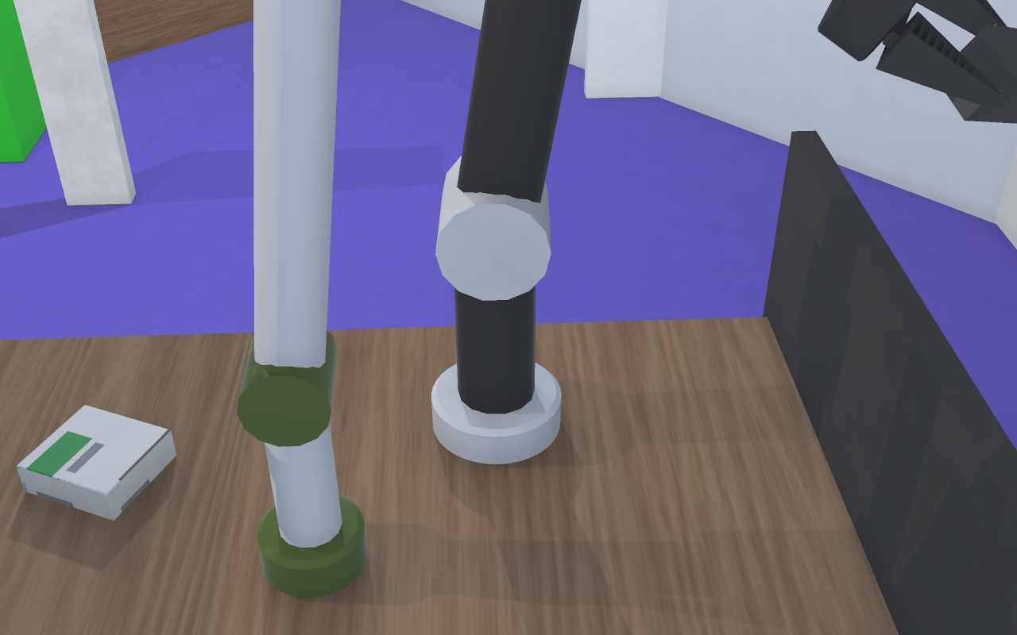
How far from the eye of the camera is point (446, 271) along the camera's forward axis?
74.8 centimetres

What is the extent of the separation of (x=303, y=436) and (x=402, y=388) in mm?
259

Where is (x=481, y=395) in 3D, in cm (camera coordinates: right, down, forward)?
(-2.0, 5.8, 82.8)

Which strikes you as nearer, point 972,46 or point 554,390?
point 972,46

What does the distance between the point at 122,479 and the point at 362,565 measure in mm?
188

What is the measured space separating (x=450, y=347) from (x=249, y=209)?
1765mm

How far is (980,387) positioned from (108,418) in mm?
1691

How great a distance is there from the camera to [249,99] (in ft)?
10.244

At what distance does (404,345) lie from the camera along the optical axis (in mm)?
965

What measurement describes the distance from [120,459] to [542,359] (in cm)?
34.6

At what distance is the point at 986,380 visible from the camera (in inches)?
81.87

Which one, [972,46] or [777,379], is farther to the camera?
[777,379]

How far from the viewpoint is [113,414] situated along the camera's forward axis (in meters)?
0.849

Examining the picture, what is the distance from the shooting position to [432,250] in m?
2.462

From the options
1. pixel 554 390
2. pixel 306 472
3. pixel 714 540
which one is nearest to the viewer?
pixel 306 472

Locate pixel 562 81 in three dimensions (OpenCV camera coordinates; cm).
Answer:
(3.4, -14.8, 70.0)

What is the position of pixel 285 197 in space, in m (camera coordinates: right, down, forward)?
(-0.115, -0.062, 0.578)

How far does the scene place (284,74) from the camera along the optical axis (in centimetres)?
54.0

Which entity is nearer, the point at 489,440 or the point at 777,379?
the point at 489,440

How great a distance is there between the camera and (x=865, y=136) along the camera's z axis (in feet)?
8.864

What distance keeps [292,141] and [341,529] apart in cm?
29.0

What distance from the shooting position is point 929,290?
7.639 ft

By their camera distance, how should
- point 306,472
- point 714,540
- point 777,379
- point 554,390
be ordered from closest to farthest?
point 306,472 < point 714,540 < point 554,390 < point 777,379
